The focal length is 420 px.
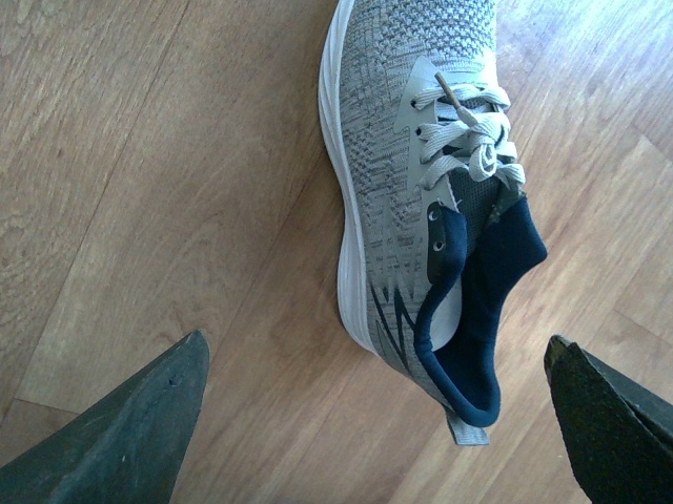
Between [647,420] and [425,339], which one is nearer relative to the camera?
[647,420]

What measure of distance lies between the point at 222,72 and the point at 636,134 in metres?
0.323

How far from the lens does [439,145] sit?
0.637 feet

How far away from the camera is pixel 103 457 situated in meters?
0.062

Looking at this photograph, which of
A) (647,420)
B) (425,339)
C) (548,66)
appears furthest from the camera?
(548,66)

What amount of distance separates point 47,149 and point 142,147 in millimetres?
49

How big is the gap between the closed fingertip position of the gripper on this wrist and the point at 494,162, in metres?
0.119

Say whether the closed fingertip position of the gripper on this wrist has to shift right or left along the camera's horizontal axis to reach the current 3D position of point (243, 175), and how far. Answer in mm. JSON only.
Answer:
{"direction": "left", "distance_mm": 67}

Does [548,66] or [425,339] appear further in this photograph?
[548,66]

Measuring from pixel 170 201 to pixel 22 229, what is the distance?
8.4cm

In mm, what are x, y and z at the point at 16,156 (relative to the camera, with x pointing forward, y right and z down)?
(229, -176, -55)

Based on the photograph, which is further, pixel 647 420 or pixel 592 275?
pixel 592 275

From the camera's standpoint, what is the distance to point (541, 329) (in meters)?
0.374

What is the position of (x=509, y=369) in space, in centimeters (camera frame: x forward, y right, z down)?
(37.9, 15.8, 10.2)

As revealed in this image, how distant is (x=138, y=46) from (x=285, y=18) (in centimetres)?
8.5

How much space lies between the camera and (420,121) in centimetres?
20.4

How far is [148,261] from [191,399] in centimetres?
19.8

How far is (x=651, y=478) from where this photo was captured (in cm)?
7.0

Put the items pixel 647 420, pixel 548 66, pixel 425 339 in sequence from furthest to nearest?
pixel 548 66 → pixel 425 339 → pixel 647 420

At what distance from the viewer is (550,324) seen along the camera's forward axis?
0.376 meters

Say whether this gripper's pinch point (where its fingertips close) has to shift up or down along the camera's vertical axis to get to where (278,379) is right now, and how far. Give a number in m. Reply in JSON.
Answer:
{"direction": "down", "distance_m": 0.072}

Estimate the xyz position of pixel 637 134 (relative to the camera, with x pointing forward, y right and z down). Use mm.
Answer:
(335, 244, -99)

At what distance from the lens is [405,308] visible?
0.742 ft

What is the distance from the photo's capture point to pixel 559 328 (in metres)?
0.380

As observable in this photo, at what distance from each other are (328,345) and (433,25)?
0.223 meters

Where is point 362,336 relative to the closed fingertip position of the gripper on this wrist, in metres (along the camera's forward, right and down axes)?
(0.185, 0.009, 0.033)

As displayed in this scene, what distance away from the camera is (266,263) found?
28.7 cm
